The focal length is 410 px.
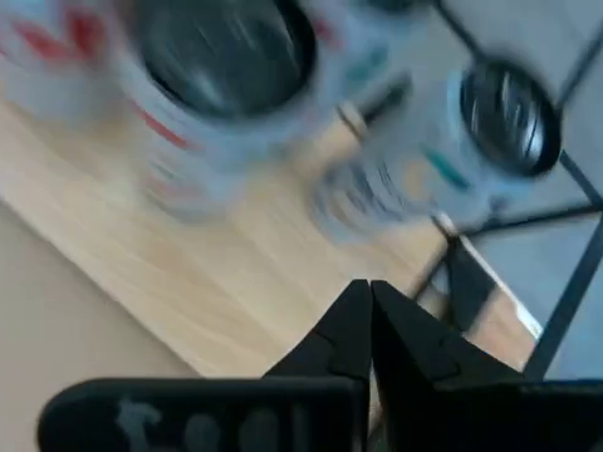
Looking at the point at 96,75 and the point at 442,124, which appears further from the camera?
the point at 96,75

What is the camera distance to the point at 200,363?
24.6 centimetres

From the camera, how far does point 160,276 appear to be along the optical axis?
24.7cm

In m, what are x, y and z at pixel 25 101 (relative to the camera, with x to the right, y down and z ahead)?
(-0.146, -0.067, 0.226)

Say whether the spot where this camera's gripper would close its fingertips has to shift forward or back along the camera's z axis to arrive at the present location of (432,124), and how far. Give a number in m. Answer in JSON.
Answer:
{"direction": "forward", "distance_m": 0.049}

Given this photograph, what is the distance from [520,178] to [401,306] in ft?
0.320

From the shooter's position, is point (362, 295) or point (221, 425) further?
point (362, 295)

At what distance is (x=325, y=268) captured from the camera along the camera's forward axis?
0.284 meters

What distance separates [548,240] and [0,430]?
1.726m

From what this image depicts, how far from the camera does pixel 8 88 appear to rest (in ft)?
0.742

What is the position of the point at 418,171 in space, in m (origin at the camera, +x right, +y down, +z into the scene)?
(0.052, -0.024, 0.175)

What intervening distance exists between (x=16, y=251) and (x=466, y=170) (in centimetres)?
26.8

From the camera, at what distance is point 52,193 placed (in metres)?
0.237

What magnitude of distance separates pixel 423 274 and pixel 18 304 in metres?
0.283

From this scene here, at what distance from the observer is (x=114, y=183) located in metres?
0.248

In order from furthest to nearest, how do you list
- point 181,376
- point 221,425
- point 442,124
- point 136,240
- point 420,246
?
point 420,246
point 181,376
point 136,240
point 442,124
point 221,425

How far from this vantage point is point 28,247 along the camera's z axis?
26.7 centimetres

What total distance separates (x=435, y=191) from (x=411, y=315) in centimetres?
10.9

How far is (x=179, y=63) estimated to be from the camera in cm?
11.1

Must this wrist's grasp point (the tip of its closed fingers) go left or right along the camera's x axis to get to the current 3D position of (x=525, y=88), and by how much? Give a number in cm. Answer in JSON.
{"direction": "right", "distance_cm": 7.3}

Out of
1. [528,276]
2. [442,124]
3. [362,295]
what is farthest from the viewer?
[528,276]

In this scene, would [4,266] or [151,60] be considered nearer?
[151,60]

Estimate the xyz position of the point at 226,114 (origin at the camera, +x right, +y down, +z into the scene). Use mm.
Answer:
(-20, -31, 113)

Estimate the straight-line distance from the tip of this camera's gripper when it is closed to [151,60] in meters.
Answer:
0.084

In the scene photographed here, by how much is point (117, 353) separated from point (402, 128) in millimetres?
226

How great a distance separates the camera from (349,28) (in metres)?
0.145

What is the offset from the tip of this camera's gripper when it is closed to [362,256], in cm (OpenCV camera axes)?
(2.7, 0.4, 18.9)
